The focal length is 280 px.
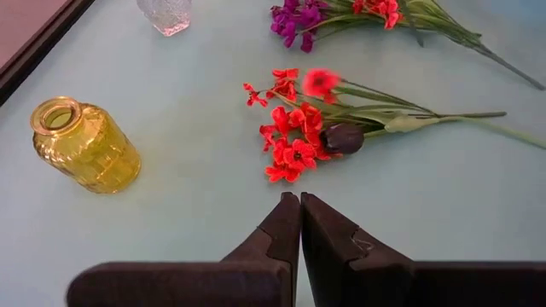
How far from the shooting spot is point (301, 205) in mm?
92

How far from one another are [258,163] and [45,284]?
22.2 centimetres

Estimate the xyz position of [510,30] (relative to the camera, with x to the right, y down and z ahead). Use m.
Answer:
(0.381, -0.204, 0.443)

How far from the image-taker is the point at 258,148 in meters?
0.317

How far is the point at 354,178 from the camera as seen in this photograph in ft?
1.003

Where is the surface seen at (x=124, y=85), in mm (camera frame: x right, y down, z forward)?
(-191, -90, 348)

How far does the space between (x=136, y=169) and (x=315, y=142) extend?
190 mm

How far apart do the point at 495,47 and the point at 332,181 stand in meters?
0.360

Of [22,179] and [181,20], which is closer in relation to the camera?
[22,179]

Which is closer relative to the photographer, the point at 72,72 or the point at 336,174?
the point at 336,174

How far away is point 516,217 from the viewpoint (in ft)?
0.967

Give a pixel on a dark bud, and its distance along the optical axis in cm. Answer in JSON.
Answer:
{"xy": [341, 137], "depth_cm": 28.6}

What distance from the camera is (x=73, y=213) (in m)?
0.271

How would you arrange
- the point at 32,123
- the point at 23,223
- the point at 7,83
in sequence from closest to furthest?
the point at 32,123 < the point at 23,223 < the point at 7,83

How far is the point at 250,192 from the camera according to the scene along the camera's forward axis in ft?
0.957

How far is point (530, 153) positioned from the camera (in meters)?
0.335

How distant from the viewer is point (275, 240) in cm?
6.7

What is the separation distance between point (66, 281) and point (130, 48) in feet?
0.967
